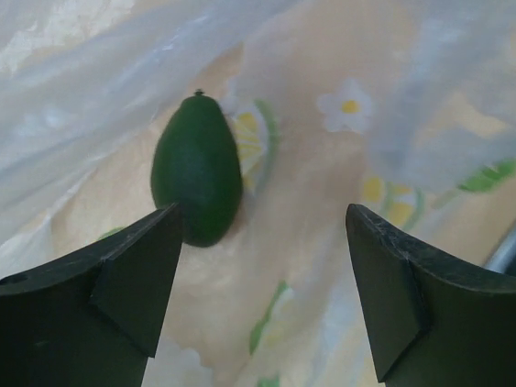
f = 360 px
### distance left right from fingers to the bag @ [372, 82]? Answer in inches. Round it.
It comes to 3 in right.

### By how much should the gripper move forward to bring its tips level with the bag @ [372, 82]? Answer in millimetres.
Roughly 135 mm ahead of the tips.

